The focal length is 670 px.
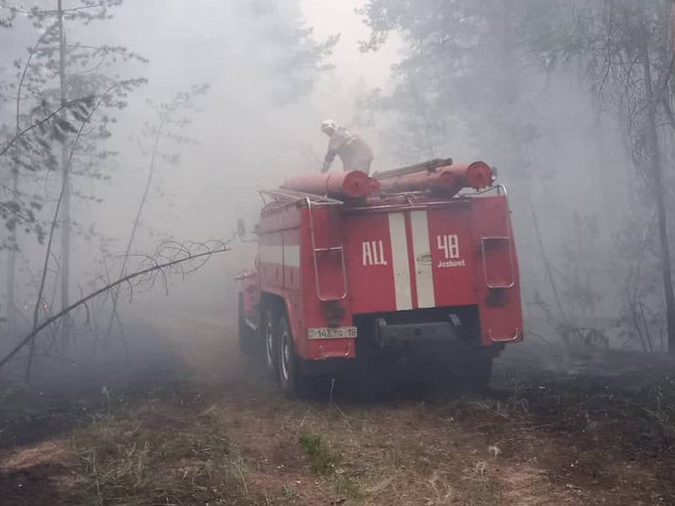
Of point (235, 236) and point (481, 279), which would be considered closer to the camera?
point (481, 279)

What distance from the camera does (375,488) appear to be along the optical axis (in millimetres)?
5141

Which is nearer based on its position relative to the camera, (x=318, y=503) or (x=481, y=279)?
(x=318, y=503)

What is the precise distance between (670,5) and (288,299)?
7.64 metres

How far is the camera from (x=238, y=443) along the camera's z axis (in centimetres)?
645

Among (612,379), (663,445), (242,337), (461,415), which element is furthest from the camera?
(242,337)

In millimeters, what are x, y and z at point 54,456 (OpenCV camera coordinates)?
(-2637, 1891, 6147)

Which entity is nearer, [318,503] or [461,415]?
[318,503]

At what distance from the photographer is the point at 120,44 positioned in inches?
1464

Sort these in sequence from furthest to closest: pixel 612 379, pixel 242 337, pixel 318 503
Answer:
pixel 242 337
pixel 612 379
pixel 318 503

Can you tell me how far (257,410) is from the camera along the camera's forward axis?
783 centimetres

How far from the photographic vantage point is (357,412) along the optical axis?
7484 millimetres

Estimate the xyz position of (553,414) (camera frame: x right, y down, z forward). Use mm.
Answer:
(2229, 1666, 6984)

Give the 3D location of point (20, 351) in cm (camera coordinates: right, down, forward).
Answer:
(-670, 209, 1394)

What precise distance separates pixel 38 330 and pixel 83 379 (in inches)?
128

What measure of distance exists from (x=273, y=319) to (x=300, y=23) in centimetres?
3271

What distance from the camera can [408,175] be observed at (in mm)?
8236

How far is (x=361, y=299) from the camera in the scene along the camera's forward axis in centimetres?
742

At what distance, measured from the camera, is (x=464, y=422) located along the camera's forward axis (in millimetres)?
6918

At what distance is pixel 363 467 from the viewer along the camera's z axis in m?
5.62

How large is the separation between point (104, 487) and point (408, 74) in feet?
76.3

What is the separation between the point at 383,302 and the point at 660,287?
12.3 metres

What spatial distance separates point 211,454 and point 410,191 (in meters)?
3.82
